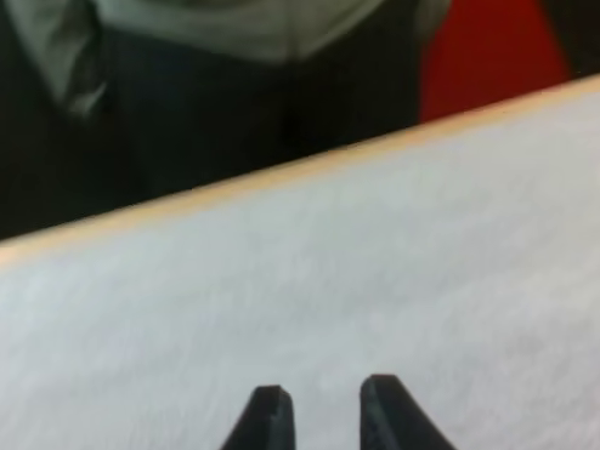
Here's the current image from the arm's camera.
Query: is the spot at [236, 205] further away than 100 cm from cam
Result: No
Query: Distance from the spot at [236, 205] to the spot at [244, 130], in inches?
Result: 6.8 in
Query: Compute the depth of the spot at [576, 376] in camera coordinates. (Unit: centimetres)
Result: 51.5 cm
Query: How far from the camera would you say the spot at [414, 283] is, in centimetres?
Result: 60.1 cm
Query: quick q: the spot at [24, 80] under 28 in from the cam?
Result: No
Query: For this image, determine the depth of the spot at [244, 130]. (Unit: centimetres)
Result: 91.5 cm
